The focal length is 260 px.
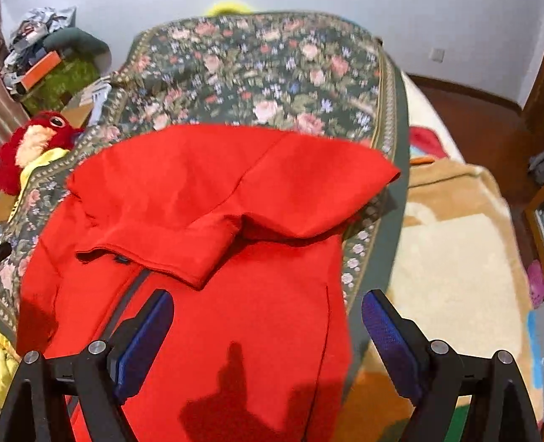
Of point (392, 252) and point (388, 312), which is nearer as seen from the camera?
point (388, 312)

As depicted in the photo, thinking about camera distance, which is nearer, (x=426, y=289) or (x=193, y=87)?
(x=426, y=289)

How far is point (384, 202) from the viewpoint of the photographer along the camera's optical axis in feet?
0.934

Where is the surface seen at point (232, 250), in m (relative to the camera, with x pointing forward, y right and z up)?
(0.239, -0.037, -0.027)

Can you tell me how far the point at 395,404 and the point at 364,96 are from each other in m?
0.505

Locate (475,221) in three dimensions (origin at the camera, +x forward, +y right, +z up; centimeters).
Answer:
(24.1, 24.5, 0.1)

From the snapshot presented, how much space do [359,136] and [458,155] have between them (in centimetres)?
22.5

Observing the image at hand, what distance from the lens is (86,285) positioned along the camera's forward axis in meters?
0.226

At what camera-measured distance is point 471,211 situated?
0.250 meters

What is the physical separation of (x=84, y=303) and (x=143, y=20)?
1.667 meters

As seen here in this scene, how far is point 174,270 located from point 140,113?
21.09 inches

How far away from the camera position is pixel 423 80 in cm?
127.1

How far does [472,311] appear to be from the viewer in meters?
0.189

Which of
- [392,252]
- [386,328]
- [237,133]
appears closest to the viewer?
[386,328]

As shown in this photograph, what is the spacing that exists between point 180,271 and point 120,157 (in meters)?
0.262

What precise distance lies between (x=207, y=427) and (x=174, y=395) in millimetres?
33

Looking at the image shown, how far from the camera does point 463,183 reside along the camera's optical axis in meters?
0.282

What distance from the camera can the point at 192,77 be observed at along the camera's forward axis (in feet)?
1.792

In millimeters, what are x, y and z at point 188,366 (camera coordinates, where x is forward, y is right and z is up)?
(159, -59, -105)

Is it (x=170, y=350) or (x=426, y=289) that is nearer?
(x=170, y=350)

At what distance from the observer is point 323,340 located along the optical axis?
17.1 cm

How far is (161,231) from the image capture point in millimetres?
254

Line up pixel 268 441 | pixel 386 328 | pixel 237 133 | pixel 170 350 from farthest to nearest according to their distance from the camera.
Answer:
pixel 237 133
pixel 170 350
pixel 268 441
pixel 386 328
